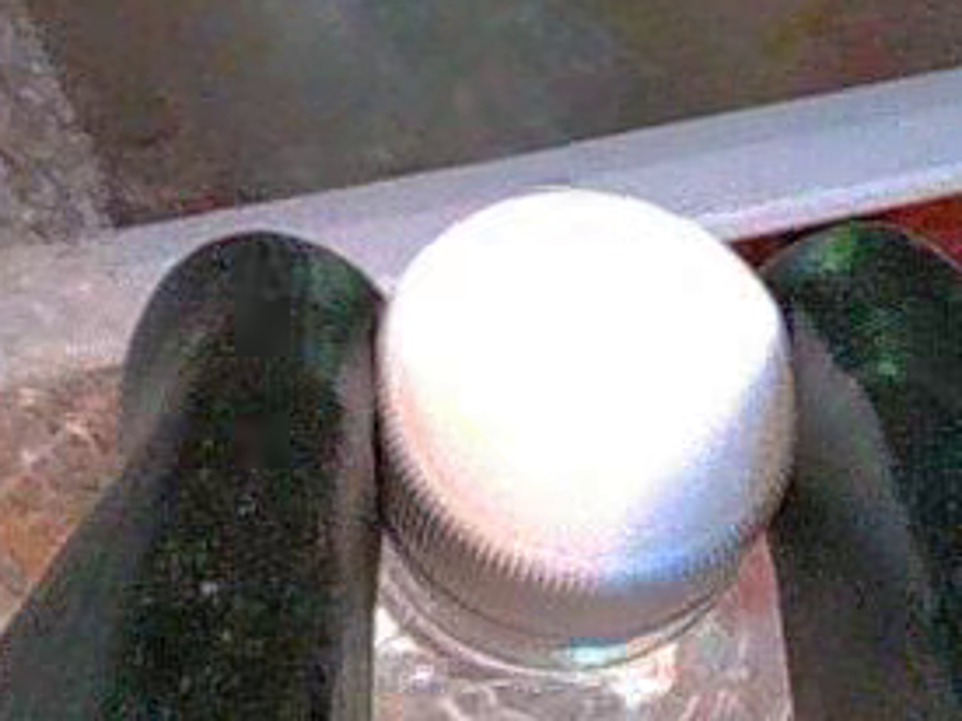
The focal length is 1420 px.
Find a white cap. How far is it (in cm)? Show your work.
Position in the image: (585, 383)
Endpoints: (581, 193), (592, 638)
Apparent size = sqrt((592 - 581)**2 + (638 - 193)**2) = 445 px
Actual size ~ 2.9 cm
Distance from the camera = focal length * actual size / apparent size = 1420 * 2.9 / 445 = 9.3 cm
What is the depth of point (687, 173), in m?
0.32
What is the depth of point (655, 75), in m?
0.36
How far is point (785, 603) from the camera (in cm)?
9.0
